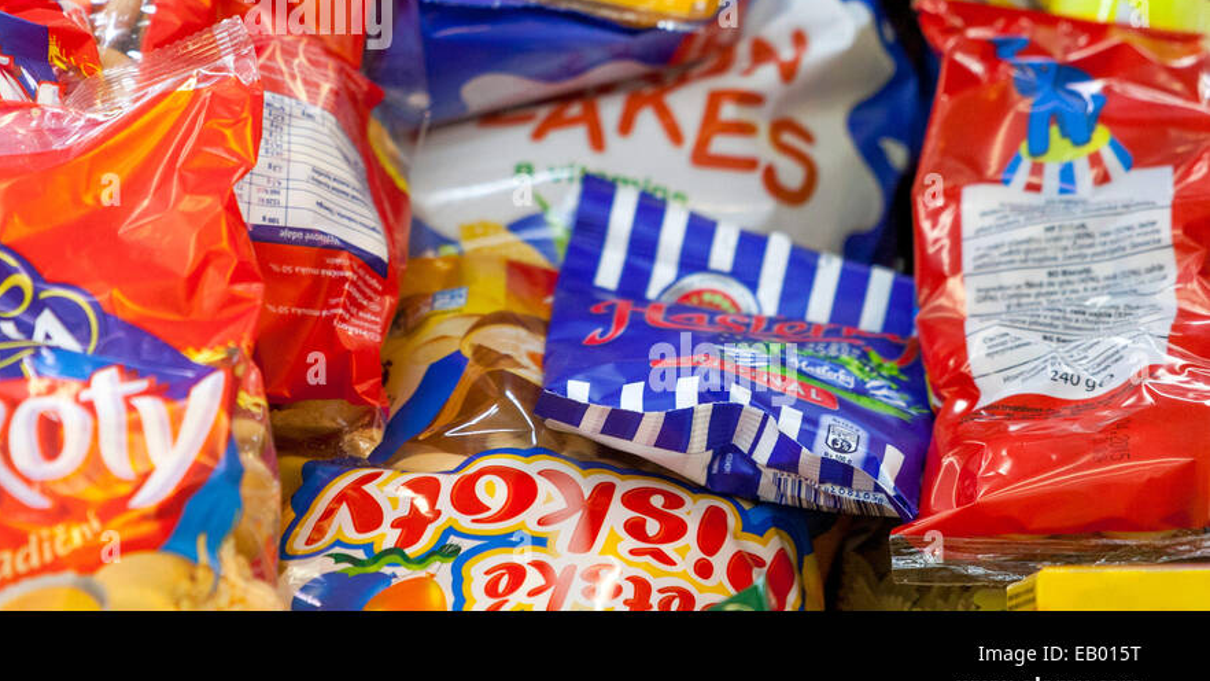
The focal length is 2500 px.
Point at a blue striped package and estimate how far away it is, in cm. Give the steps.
Location: (736, 359)
Edges: (561, 273), (929, 444)
Apparent size = √((929 − 561)² + (444 − 273)²) = 406 px
Physical size ≈ 13.3 cm
Distance from the camera = focal length × physical size / apparent size = 2500 × 13.3 / 406 = 81.9 cm
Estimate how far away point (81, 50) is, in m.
0.819
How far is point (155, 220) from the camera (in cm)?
73.6
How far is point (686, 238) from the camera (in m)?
0.887
